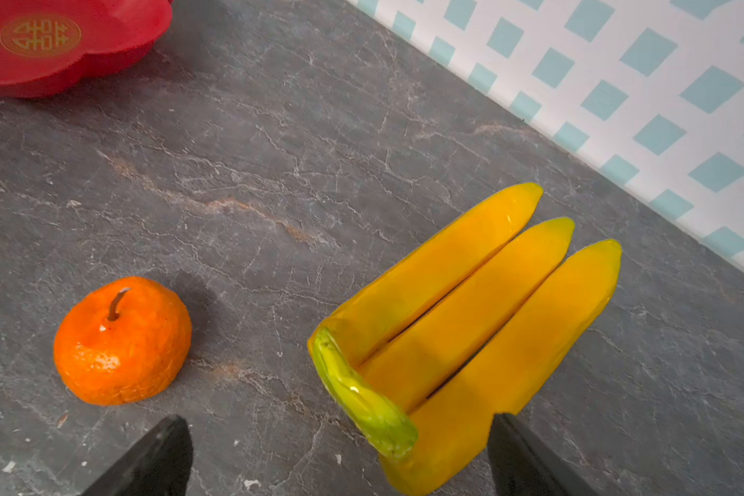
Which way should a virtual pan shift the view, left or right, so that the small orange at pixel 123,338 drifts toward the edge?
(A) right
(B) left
A
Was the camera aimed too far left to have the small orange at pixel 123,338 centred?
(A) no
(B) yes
A
